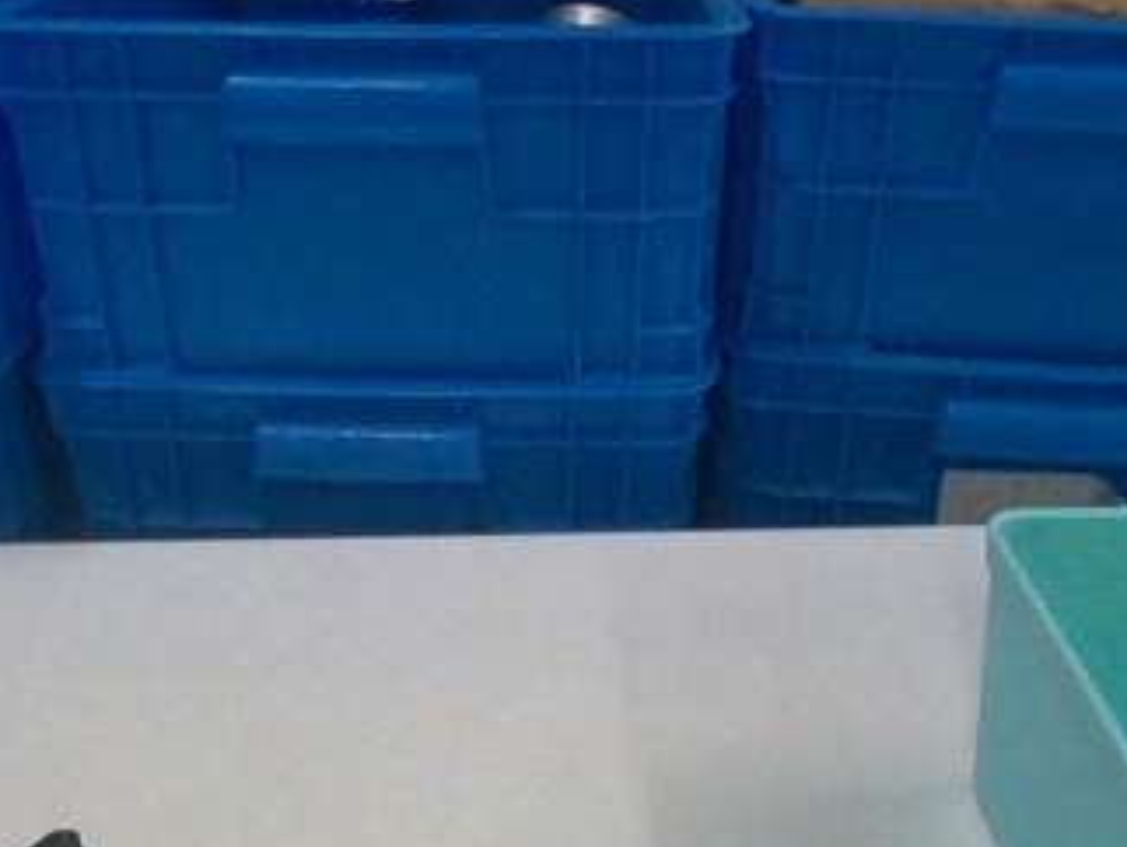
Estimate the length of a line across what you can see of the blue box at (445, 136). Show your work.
Real size: about 29.3 cm
Edge pixels: (19, 136), (722, 136)
Size in pixels = 722 - 19 = 703 px
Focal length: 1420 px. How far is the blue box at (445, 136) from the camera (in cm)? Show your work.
Distance from the camera = focal length * real size / size in pixels = 1420 * 29.3 / 703 = 59.2 cm
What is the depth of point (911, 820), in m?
0.47
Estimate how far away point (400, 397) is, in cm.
64.3
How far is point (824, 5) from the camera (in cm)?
62.2
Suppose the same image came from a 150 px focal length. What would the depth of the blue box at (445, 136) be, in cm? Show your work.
Distance from the camera = focal length * real size / size in pixels = 150 * 29.3 / 703 = 6.3 cm
